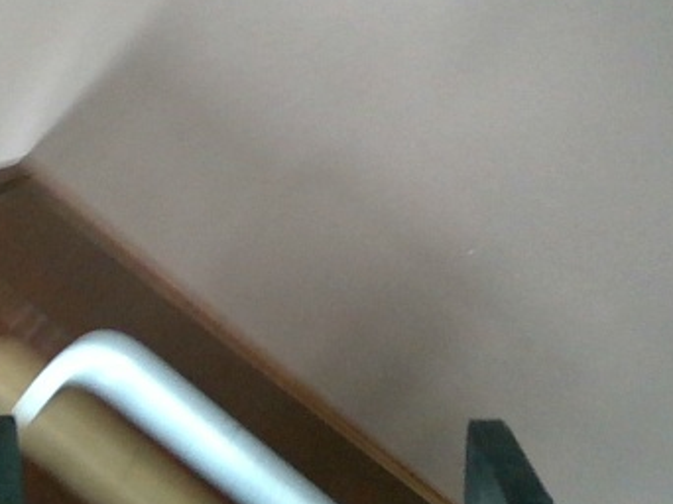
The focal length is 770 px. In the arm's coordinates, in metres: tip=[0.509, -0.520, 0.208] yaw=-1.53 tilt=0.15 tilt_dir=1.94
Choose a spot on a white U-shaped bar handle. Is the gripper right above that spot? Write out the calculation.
White U-shaped bar handle: pixel (107, 365)
Where the gripper would land: (331, 236)
Error right in the picture ≈ -0.056 m
Error up in the picture ≈ -0.007 m
Picture right, in the arm's axes = (cos(yaw), sin(yaw)) = (cos(-1.53), sin(-1.53)) = (0.041, -0.999)
Picture up, in the arm's axes = (-sin(yaw), cos(yaw)) = (0.999, 0.041)
Move = error right · picture right + error up · picture up = -0.056 · (0.041, -0.999) + (-0.007) · (0.999, 0.041) = (-0.009, 0.056) m
Target = tip + move = (0.509, -0.520) + (-0.009, 0.056) = (0.500, -0.464) m
Distance to move = √((-0.009)² + 0.056²) = 0.057 m
Lined up (within 0.02 m)? 0.057 ≥ 0.02, so no
